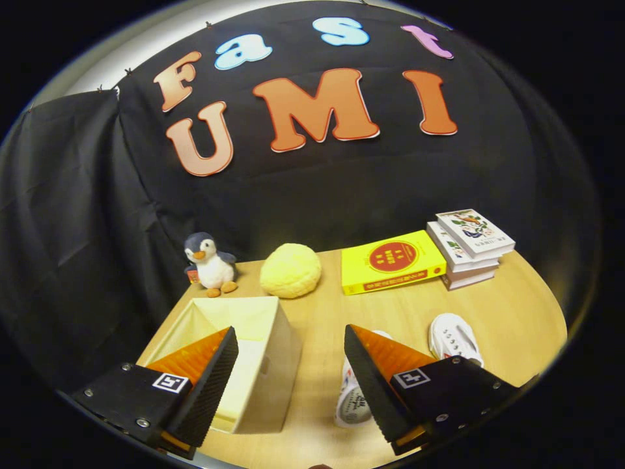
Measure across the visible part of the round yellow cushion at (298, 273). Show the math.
Actual size ≈ 15.0 cm
Endpoints: (263, 262), (319, 280)
Size in the image = √((319 - 263)² + (280 - 262)²) = 59 px
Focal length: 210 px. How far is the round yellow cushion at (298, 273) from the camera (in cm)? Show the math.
Depth = focal length × actual size / size in the image = 210 × 15.0 / 59 = 53.4 cm
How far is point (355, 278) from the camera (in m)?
0.49
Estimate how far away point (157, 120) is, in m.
0.67
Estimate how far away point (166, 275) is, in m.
1.01
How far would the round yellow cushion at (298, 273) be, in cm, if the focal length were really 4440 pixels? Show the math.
Depth = focal length × actual size / size in the image = 4440 × 15.0 / 59 = 1128.8 cm
